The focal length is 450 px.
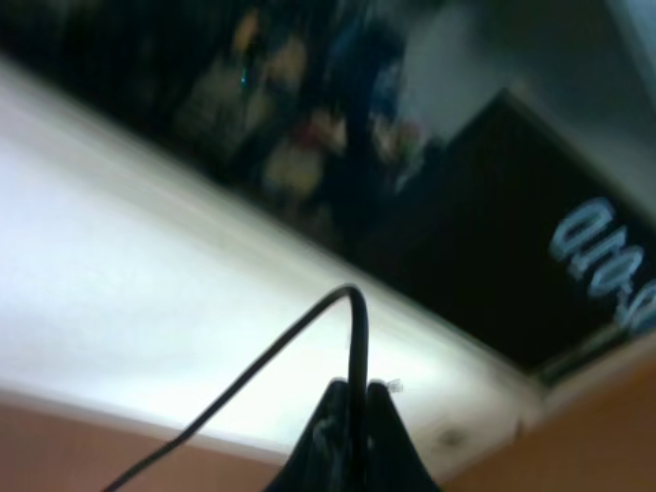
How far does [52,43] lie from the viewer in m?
0.41

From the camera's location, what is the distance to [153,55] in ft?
1.40

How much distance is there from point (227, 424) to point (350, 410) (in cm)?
74.1

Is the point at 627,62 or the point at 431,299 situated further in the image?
the point at 431,299

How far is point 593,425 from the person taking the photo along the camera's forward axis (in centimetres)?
82.8

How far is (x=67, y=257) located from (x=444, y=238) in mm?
454

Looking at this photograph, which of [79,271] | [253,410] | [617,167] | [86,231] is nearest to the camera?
[86,231]

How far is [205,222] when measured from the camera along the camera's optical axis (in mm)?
488

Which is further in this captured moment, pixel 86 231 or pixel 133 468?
pixel 133 468

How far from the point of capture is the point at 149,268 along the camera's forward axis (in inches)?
20.01

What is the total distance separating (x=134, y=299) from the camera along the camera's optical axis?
0.54 m

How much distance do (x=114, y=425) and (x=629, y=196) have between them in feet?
2.69

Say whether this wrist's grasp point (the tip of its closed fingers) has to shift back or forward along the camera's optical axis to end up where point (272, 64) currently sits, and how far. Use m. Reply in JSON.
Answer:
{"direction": "forward", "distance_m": 0.348}

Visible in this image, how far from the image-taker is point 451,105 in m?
0.49

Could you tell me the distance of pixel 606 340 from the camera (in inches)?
33.23

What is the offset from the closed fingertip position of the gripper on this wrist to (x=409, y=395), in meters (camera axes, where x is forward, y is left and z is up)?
(0.670, -0.135, -0.228)

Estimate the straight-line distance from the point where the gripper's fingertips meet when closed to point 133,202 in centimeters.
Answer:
41.7

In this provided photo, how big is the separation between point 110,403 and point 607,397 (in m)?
0.89

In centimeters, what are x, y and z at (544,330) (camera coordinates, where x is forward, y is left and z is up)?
(79.1, -40.3, -15.7)

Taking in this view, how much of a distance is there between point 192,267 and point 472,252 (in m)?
0.39

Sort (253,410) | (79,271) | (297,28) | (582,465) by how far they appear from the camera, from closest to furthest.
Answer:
(297,28)
(79,271)
(253,410)
(582,465)

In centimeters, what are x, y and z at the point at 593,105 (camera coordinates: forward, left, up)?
(50.3, -31.9, 16.8)

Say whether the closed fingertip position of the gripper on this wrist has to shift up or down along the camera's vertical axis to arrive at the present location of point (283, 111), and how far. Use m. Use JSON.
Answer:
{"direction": "up", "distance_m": 0.176}

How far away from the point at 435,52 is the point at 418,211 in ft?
0.66

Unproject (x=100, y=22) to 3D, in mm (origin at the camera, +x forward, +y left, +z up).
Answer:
(406, 199, 196)

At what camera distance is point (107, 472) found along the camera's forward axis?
2.059 feet

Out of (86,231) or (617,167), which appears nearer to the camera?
(86,231)
